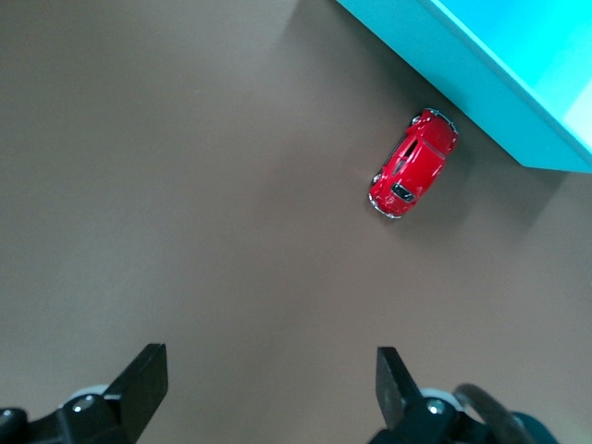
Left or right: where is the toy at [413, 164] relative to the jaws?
right
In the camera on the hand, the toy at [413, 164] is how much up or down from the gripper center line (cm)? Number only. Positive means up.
+9.5
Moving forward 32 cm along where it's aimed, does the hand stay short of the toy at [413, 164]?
no
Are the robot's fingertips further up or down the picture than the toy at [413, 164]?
down
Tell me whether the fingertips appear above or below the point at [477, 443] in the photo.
above
